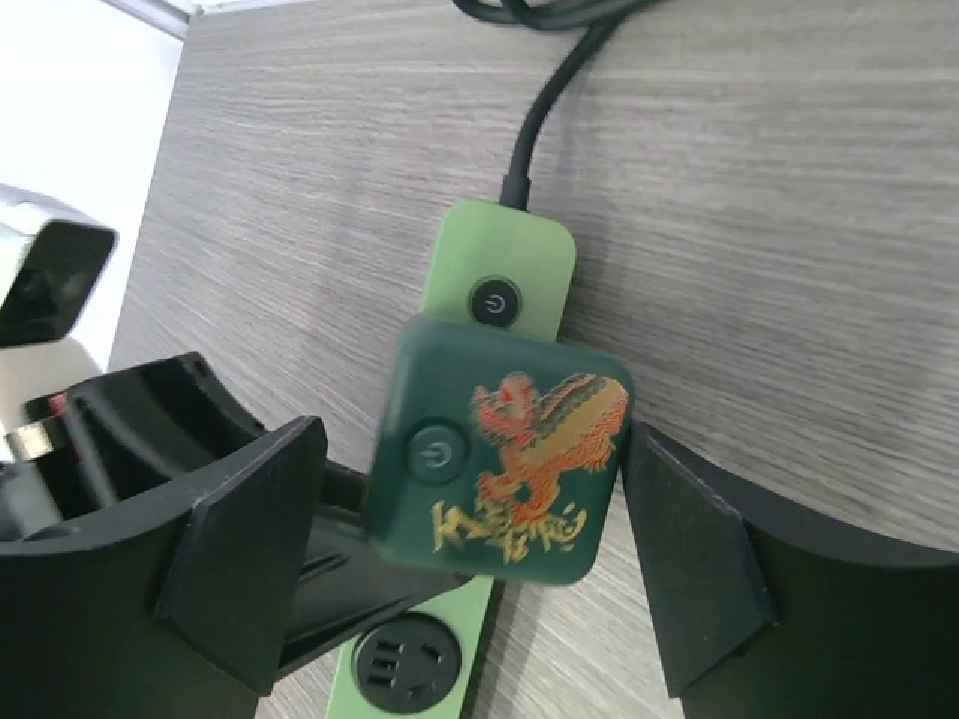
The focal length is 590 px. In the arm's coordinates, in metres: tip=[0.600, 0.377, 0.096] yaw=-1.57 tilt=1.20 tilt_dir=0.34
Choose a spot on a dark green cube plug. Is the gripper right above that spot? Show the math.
Dark green cube plug: at (504, 426)
Spot straight below the gripper: (470, 429)
Gap right in the image ≈ 0.017 m
Gap up in the image ≈ -0.001 m
Image right, in the arm's axes = (cos(yaw), sin(yaw)) = (cos(-1.57), sin(-1.57)) = (0.001, -1.000)
Image up, in the arm's axes = (-sin(yaw), cos(yaw)) = (1.000, 0.001)
Move = gap right × image right + gap up × image up = 0.017 × (0.001, -1.000) + (-0.001) × (1.000, 0.001) = (-0.001, -0.017) m
Target = tip + move = (0.600, 0.377) + (-0.001, -0.017) = (0.599, 0.360) m
Length of the move = √((-0.001)² + (-0.017)²) = 0.017 m
Lined up (within 0.02 m)? 0.017 < 0.02, so yes
